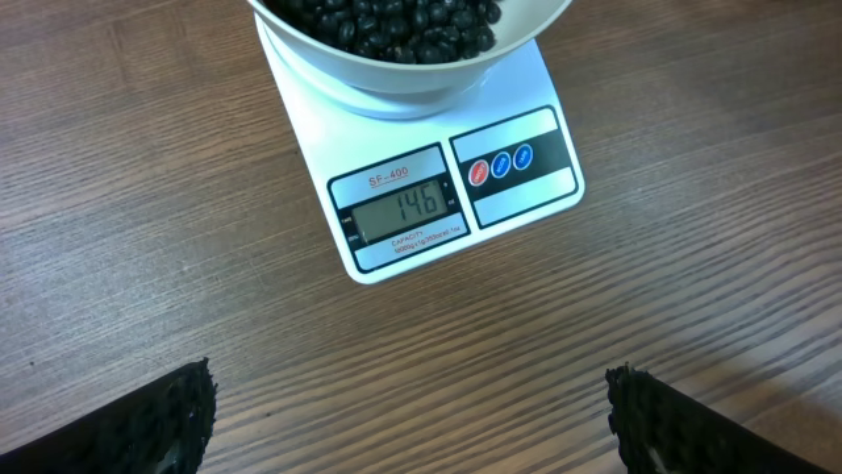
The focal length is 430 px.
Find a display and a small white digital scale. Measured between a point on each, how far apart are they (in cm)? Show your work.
Display: pixel (411, 206), depth ~ 24.0 cm
Small white digital scale: pixel (430, 182), depth ~ 24.2 cm
Difference in the image plane ~ 1.7 cm
Depth difference = 24.2 - 24.0 = 0.2 cm
Straight-line distance = sqrt(difference in the image plane**2 + depth difference**2) = sqrt(1.7**2 + 0.2**2) = 1.7 cm
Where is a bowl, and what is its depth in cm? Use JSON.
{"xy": [378, 77], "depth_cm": 17.2}
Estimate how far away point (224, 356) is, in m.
0.24
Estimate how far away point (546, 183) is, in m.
0.25
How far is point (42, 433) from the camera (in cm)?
22.4
